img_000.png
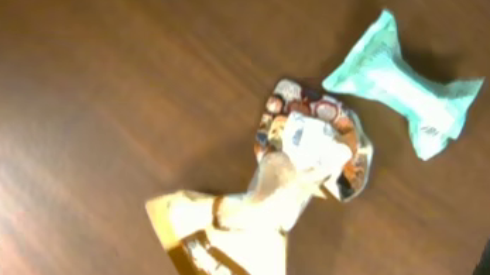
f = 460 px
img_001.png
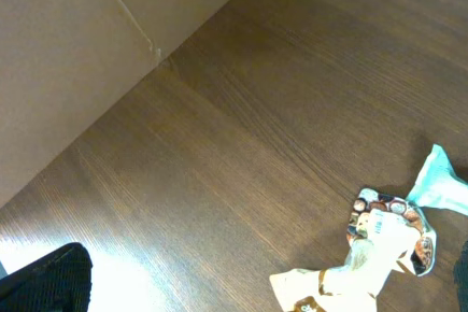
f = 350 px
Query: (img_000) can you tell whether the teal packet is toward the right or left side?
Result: Right.
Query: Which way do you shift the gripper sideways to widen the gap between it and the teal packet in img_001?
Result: Left.
